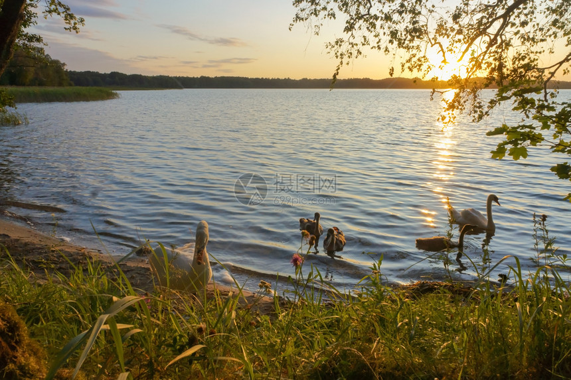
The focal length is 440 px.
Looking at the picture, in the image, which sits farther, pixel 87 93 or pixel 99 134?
pixel 87 93

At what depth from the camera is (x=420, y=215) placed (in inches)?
460

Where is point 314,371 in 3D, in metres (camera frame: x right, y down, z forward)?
(0.18, 1.13, 2.71)

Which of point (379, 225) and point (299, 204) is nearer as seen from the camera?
point (379, 225)

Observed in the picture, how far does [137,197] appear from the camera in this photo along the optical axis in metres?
13.1

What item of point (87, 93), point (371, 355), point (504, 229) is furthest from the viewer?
point (87, 93)

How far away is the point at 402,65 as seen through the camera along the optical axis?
7191 millimetres

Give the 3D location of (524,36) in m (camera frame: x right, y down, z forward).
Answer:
(3.63, -2.34, 6.64)

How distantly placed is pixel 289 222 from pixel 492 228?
4.90 metres

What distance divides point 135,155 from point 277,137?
33.4 ft

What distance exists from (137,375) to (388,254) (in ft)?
23.8

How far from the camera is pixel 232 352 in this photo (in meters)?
2.54

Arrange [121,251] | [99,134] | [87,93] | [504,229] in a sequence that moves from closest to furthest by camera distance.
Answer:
1. [121,251]
2. [504,229]
3. [99,134]
4. [87,93]

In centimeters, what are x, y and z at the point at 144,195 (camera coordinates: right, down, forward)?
(-434, 16, 1344)

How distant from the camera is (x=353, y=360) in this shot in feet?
9.10

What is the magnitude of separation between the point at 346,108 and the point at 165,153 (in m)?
48.3

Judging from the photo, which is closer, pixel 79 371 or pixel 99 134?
pixel 79 371

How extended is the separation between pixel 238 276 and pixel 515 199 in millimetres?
9677

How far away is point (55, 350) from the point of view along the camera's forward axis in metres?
2.67

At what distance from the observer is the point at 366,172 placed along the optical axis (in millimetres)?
17344

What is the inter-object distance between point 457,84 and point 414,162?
13149 mm

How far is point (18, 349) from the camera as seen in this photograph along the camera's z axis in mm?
2076

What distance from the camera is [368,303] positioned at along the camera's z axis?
3822 mm
